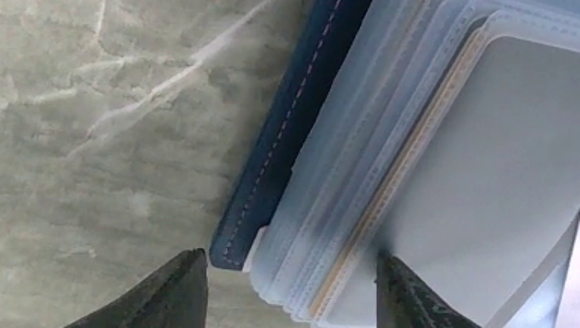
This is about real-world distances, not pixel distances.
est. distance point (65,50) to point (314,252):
68 mm
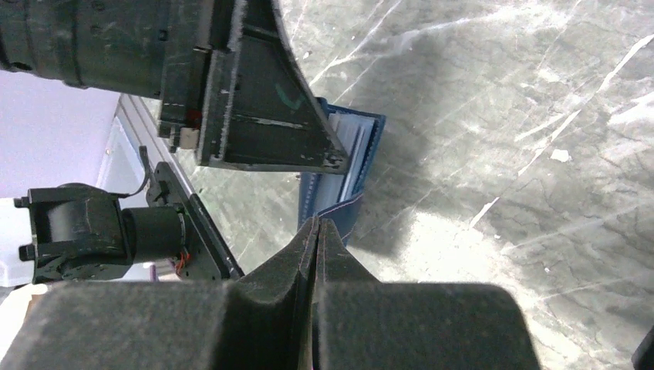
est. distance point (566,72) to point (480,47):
48 mm
